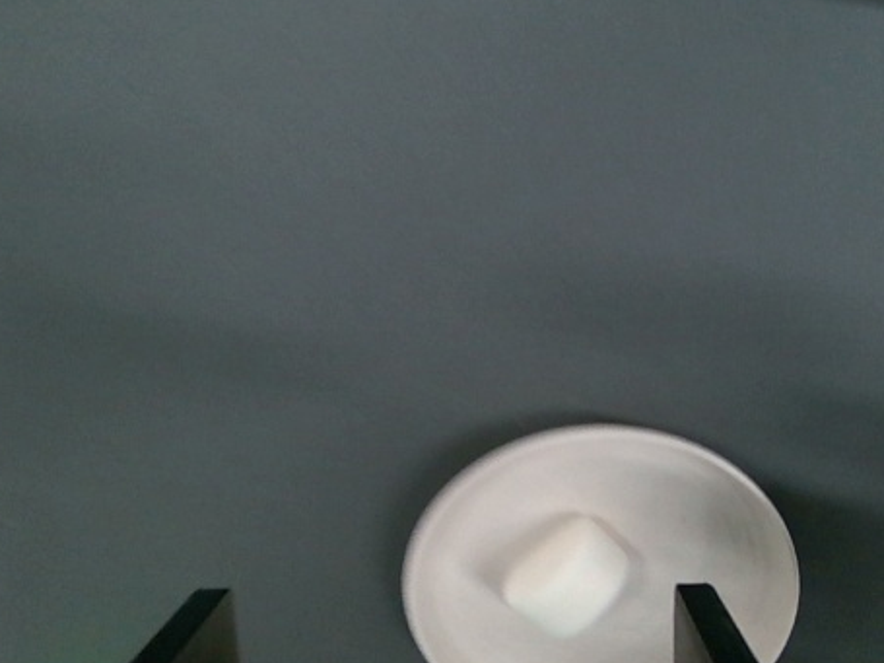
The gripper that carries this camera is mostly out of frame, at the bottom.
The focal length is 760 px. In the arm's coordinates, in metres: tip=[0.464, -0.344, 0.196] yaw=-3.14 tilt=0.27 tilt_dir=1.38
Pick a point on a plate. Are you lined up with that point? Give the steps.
Plate: at (463, 623)
Where the gripper would land: (505, 334)
Offset right in the image ≈ -0.024 m
Offset up in the image ≈ -0.156 m
Image right, in the arm's axes = (cos(yaw), sin(yaw)) = (cos(-3.14), sin(-3.14)) = (-1.000, -0.002)
Image up, in the arm's axes = (-sin(yaw), cos(yaw)) = (0.002, -1.000)
Move = offset right × image right + offset up × image up = -0.024 × (-1.000, -0.002) + (-0.156) × (0.002, -1.000) = (0.024, 0.156) m
New position = tip + move = (0.464, -0.344) + (0.024, 0.156) = (0.488, -0.188) m
Distance to move = √(0.024² + 0.156²) = 0.158 m
Lined up (within 0.02 m)? 0.158 ≥ 0.02, so no
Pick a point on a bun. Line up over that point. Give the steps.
Bun: at (568, 572)
Where the gripper would land: (505, 334)
Offset right in the image ≈ 0.031 m
Offset up in the image ≈ -0.130 m
Image right, in the arm's axes = (cos(yaw), sin(yaw)) = (cos(-3.14), sin(-3.14)) = (-1.000, -0.002)
Image up, in the arm's axes = (-sin(yaw), cos(yaw)) = (0.002, -1.000)
Move = offset right × image right + offset up × image up = 0.031 × (-1.000, -0.002) + (-0.130) × (0.002, -1.000) = (-0.031, 0.130) m
New position = tip + move = (0.464, -0.344) + (-0.031, 0.130) = (0.433, -0.214) m
Distance to move = √((-0.031)² + 0.130²) = 0.134 m
Lined up before moving (within 0.02 m)? 0.134 ≥ 0.02, so no
